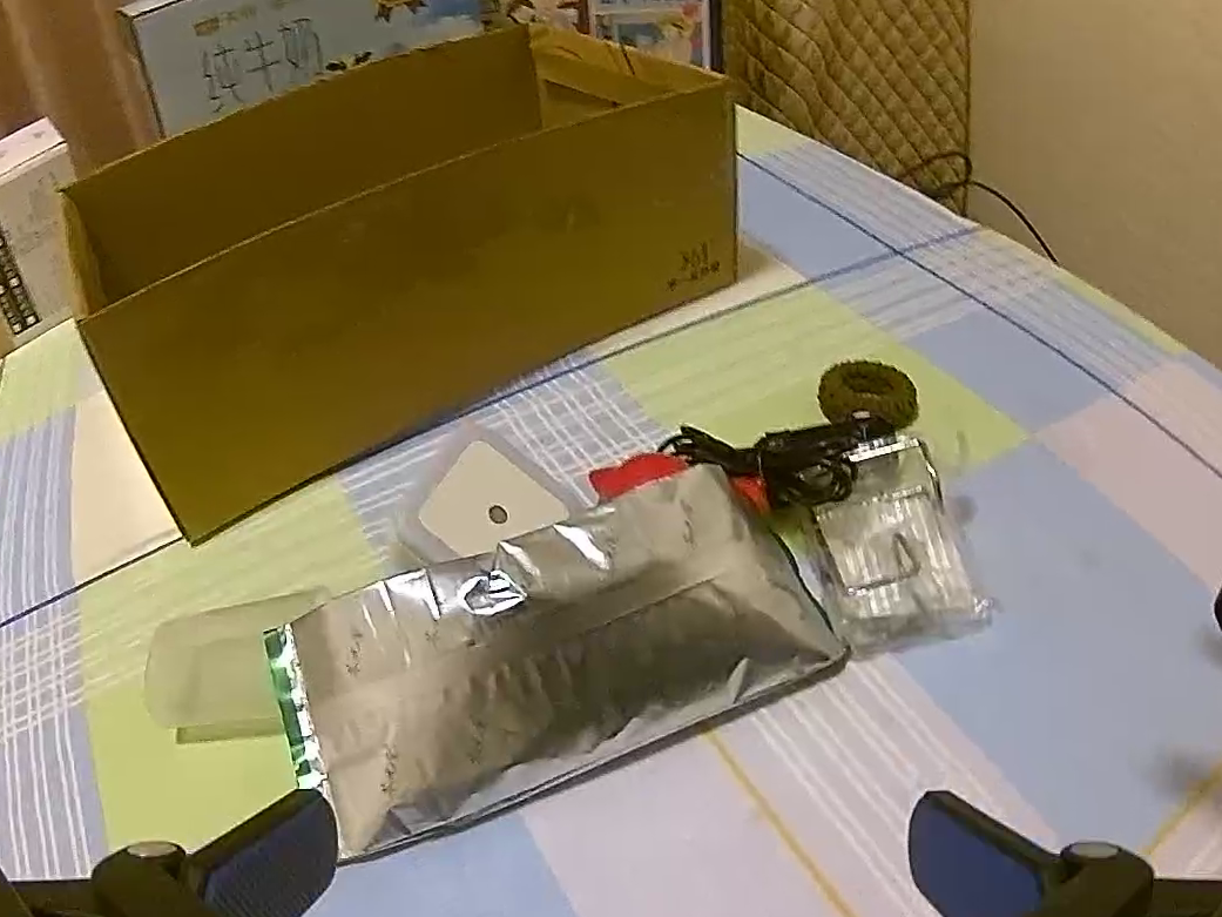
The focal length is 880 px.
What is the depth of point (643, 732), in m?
0.29
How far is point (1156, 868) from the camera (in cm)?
24.7
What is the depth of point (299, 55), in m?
0.53
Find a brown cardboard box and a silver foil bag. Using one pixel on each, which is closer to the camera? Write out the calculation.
Brown cardboard box: pixel (317, 271), depth: about 33.2 cm
Silver foil bag: pixel (441, 695), depth: about 26.9 cm
Depths: 26.9 < 33.2
Closer to the camera: silver foil bag
